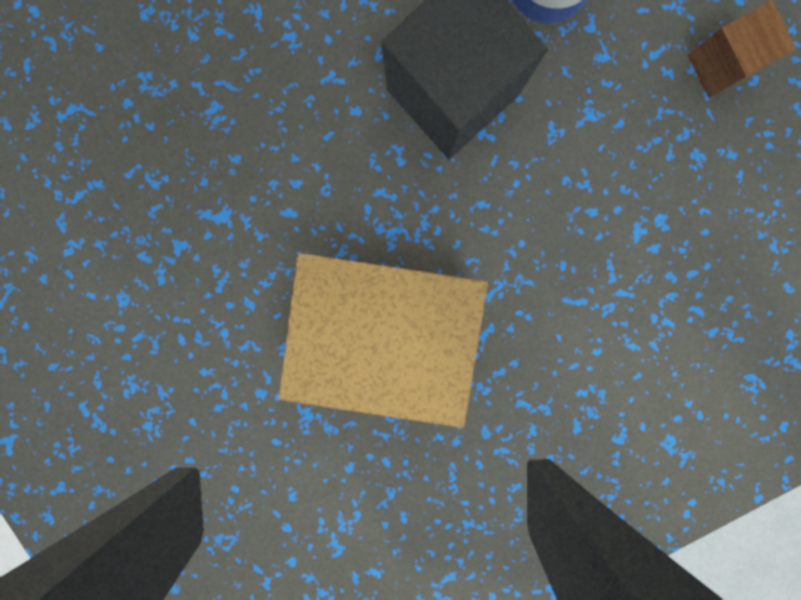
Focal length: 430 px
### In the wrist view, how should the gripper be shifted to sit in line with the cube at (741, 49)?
Right by 19.3 cm, up by 16.9 cm.

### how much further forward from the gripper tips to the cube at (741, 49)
15.2 cm.

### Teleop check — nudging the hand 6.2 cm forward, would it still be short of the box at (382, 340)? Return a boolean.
True

